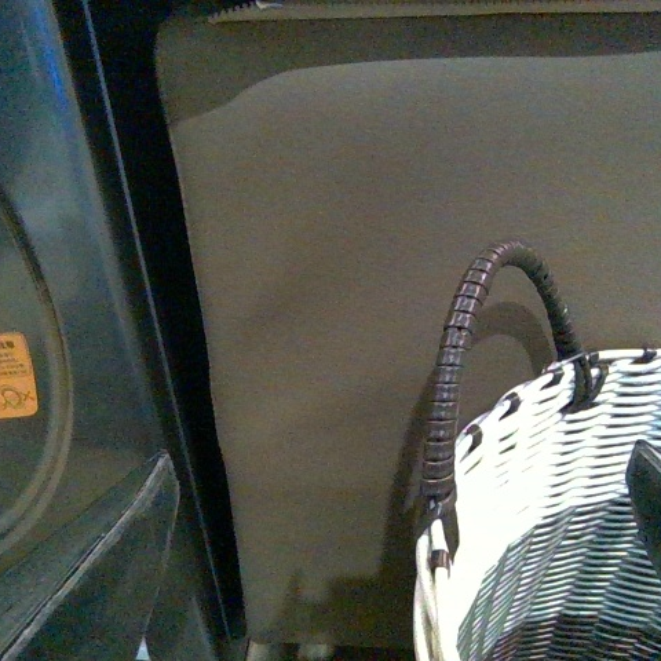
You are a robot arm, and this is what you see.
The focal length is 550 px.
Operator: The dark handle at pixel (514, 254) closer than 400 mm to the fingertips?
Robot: yes
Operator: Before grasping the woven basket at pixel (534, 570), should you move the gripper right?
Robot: yes
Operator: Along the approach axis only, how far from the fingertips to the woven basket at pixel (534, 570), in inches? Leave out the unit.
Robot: 6.3
